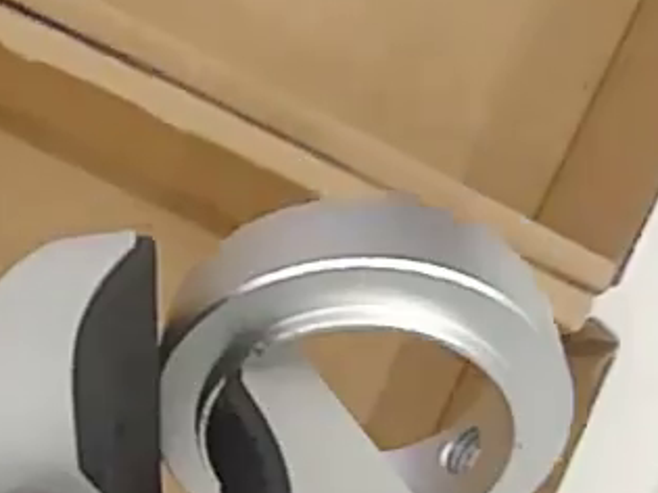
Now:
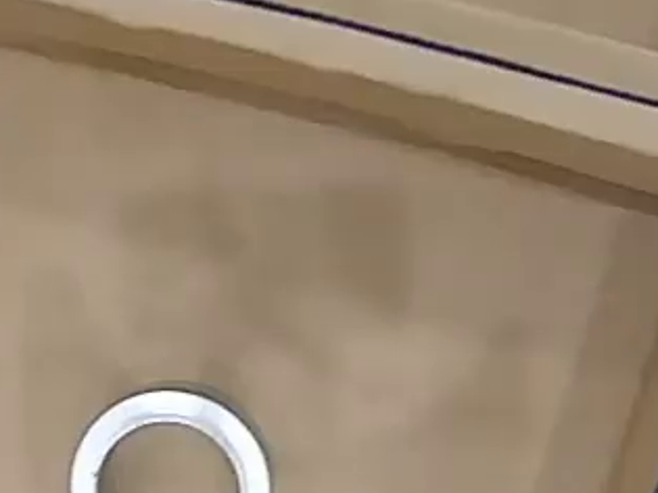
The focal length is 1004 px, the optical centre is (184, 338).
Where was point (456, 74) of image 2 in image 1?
[289, 161]
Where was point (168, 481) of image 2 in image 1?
out of view
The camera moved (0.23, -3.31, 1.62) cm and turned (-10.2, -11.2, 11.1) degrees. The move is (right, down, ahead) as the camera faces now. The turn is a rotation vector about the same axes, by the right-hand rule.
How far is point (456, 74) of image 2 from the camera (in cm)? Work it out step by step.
In image 1: (289, 161)
Lens distortion: small
Corrected for the turn = (289, 161) rotated by (10.2, 11.2, -11.1) degrees = (446, -81)
Parallax in y = -81 - 74 = -155 px
Pixels from centre = -81 - 338 = -419 px
Depth = (focal length × move down - pixels from centre × move ahead) / parallax = (1004 × (-3.31) - (-419) × 1.62) / (-155) = (-3323.24 - (-678.78)) / (-155) = -2644.46 / (-155) = 17.1 cm
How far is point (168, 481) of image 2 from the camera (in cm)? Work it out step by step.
In image 1: out of view, so can't triangulate
Depth by eye ≈ 25.7 cm
